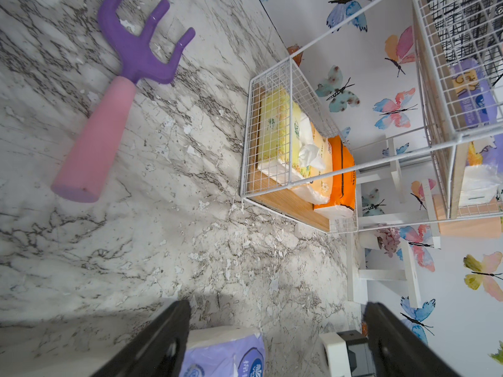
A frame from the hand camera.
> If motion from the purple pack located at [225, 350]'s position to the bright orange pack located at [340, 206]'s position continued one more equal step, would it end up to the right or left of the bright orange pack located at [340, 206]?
Right
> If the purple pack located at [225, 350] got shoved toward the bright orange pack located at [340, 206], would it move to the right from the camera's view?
Yes
